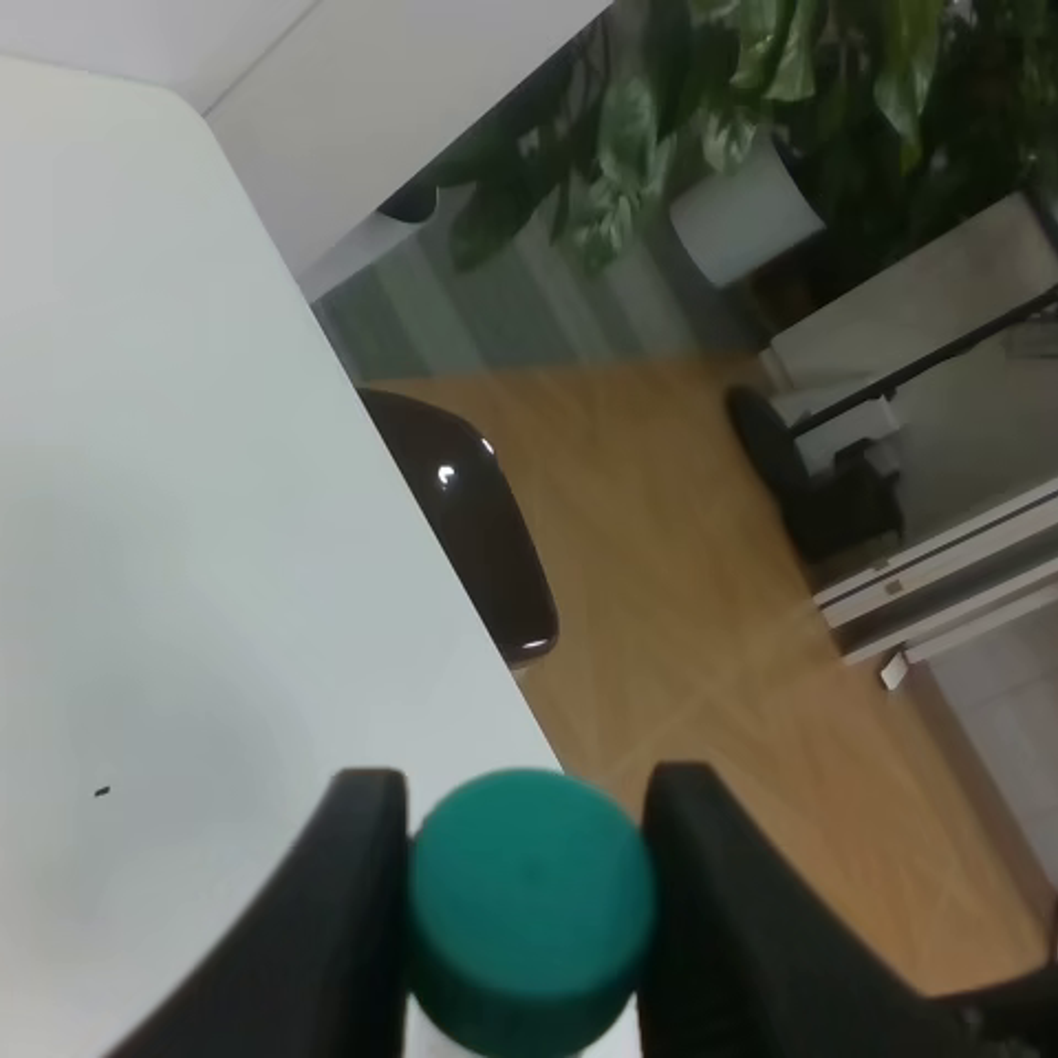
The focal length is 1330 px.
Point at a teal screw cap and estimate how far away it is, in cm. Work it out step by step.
Pixel: (532, 913)
Edges: (411, 913), (653, 913)
Size in pixels = 653 - 411 = 242 px
Physical size: about 2.0 cm
Depth = focal length * physical size / size in pixels = 1330 * 2.0 / 242 = 11.0 cm
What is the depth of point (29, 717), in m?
0.439
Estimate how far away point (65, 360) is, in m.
0.531
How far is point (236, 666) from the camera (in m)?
0.523
